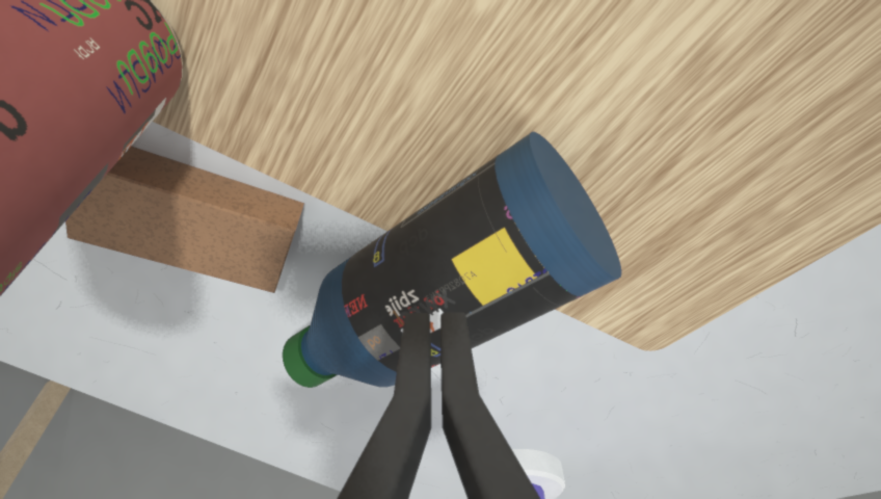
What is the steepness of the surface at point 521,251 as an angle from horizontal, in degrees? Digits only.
32
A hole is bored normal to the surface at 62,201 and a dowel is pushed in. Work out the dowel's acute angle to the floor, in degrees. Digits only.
0
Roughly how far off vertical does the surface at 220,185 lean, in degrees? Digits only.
0
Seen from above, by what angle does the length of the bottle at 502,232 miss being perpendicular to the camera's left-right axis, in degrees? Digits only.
50
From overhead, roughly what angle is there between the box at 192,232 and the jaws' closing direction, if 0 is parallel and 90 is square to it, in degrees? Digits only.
25
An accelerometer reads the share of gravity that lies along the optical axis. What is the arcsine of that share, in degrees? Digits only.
46
